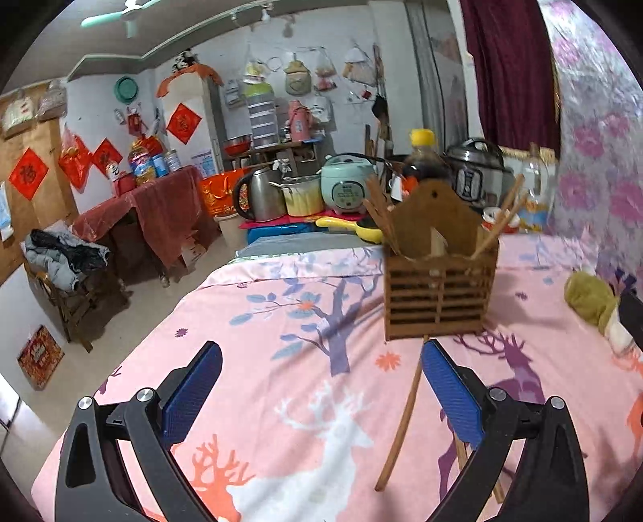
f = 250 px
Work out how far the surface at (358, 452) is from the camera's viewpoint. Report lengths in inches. 7.1 inches.
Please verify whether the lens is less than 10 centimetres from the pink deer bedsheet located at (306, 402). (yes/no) No.
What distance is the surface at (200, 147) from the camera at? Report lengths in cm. 189.8 centimetres.
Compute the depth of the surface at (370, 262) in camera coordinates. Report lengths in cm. 51.5 centimetres.
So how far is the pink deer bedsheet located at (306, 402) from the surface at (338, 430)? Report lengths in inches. 2.0 inches.
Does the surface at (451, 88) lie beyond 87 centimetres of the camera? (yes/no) Yes.
